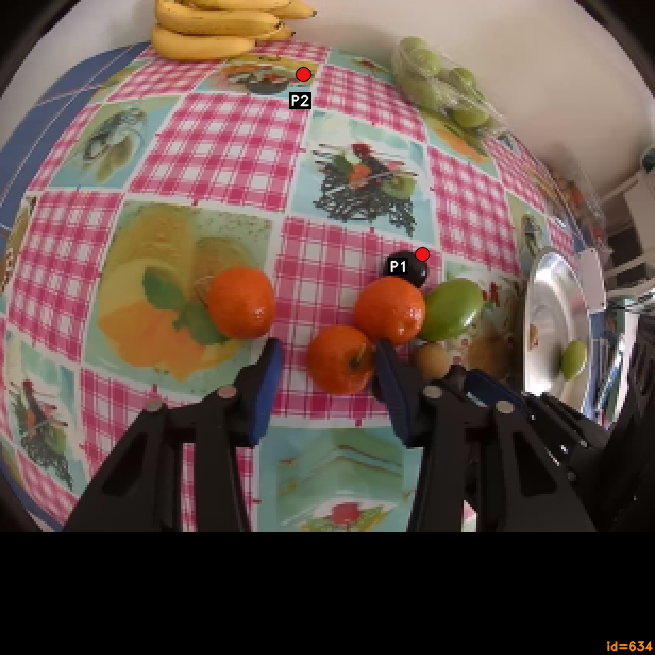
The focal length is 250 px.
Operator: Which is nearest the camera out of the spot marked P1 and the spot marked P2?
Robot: spot marked P1
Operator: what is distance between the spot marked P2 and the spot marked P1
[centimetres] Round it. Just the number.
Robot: 24
